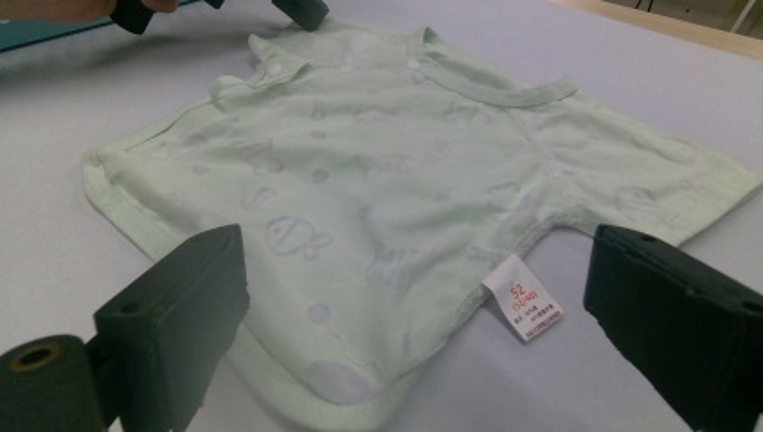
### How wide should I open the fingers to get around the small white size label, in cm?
2.7 centimetres

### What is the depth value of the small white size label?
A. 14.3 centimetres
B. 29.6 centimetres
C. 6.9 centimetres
A

